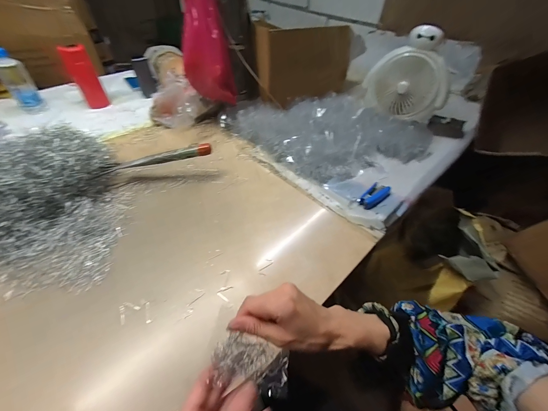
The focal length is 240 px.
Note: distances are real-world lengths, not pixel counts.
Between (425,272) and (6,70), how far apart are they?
147.4 centimetres

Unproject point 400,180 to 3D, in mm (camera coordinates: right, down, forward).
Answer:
(321, -64, 607)

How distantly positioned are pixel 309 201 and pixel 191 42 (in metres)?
0.491

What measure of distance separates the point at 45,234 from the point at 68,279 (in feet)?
0.357

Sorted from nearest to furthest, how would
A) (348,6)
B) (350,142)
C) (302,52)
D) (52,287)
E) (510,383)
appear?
(510,383)
(52,287)
(350,142)
(302,52)
(348,6)

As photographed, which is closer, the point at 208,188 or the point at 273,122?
the point at 208,188

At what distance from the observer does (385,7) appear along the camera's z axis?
1.339 m

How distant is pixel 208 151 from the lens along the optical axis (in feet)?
1.815

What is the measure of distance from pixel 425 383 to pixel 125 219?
0.553m

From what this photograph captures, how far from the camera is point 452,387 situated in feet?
0.867

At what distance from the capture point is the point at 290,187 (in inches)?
23.19

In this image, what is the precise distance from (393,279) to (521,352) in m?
0.741

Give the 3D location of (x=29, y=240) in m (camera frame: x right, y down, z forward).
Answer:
(-0.439, 0.064, 0.431)

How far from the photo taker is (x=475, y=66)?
3.883ft

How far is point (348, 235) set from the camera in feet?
1.681

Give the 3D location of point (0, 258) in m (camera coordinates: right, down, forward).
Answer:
(-0.469, 0.091, 0.412)

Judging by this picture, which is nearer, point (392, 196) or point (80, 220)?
point (80, 220)

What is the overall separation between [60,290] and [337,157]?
0.648m

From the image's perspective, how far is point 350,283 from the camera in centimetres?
103.3

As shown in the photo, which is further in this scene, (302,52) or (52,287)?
(302,52)

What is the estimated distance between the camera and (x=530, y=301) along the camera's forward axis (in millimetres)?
837

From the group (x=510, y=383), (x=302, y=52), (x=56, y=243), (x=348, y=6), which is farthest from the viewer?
(x=348, y=6)

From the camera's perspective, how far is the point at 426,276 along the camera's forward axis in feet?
2.905
